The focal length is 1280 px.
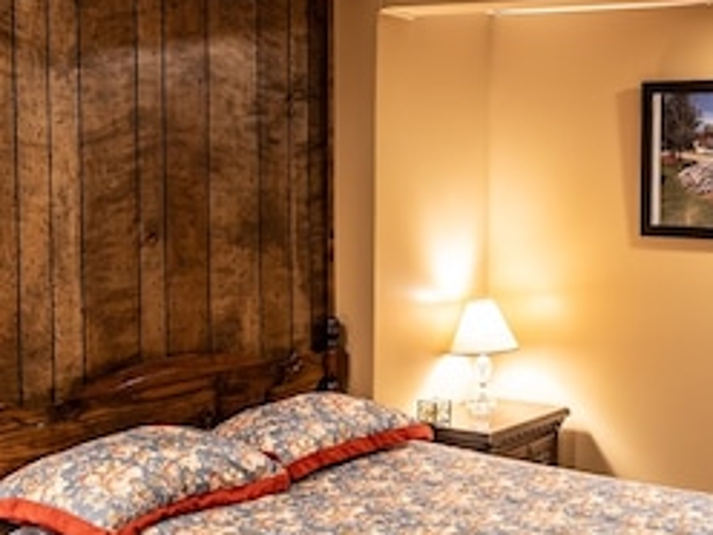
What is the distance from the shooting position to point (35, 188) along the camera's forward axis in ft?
12.0

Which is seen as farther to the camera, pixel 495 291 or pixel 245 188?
pixel 495 291

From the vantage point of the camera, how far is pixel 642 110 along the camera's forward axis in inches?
190

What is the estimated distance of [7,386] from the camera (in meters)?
3.59

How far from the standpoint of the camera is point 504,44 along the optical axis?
5179mm

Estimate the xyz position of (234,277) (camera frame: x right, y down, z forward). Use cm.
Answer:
(-40, 4, 431)

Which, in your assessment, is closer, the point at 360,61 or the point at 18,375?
the point at 18,375

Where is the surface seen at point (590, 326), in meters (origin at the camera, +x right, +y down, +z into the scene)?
(0.93, 0.23, 5.04)

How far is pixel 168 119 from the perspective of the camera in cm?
403

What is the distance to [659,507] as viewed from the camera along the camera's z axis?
11.4 ft

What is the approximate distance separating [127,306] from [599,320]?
6.48 feet

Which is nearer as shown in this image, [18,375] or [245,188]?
[18,375]

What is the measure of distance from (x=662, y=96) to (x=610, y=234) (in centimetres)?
56

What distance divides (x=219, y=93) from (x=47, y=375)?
110cm

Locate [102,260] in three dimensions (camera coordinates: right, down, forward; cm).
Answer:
(-74, -2, 384)

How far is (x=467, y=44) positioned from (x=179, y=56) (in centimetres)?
141

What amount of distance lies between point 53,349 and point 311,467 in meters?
0.83

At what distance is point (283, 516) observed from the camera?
3.42m

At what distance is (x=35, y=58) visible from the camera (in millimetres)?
3639

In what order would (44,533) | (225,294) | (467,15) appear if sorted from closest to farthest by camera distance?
1. (44,533)
2. (225,294)
3. (467,15)

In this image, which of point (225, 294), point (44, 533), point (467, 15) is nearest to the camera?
point (44, 533)

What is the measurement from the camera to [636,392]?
493cm

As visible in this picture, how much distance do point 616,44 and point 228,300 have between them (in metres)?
1.82
